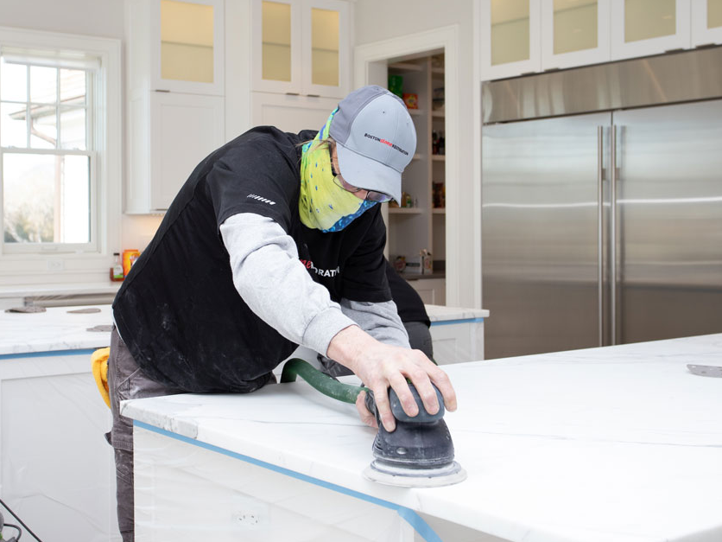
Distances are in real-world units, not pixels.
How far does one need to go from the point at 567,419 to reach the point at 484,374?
455mm

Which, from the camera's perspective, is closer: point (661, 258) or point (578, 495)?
point (578, 495)

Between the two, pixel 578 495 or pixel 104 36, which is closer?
pixel 578 495

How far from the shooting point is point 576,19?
4.56m

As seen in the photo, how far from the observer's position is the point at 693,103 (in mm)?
4133

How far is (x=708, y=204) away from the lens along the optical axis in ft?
13.5

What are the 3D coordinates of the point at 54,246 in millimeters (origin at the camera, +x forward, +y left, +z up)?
(5310, 1834, 144)

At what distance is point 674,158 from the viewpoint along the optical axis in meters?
4.19

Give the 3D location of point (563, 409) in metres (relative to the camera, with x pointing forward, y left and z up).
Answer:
(1.51, -0.33, -0.22)

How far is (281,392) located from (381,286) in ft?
0.93

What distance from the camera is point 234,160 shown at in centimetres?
138

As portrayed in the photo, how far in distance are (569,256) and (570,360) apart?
102 inches

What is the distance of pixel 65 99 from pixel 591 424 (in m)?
4.72

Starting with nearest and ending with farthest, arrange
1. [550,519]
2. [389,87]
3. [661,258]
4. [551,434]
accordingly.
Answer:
[550,519] < [551,434] < [661,258] < [389,87]

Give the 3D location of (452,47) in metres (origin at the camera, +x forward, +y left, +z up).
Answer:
(5.16, -0.52, 1.27)

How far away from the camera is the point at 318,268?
1.59 meters

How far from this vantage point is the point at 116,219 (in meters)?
5.43

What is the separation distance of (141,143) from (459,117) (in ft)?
6.11

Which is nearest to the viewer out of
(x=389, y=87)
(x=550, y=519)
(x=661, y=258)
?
(x=550, y=519)

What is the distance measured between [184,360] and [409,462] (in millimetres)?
622

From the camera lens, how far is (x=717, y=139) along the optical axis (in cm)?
406

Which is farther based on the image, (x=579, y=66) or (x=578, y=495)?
(x=579, y=66)

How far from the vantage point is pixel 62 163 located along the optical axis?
5.35 metres
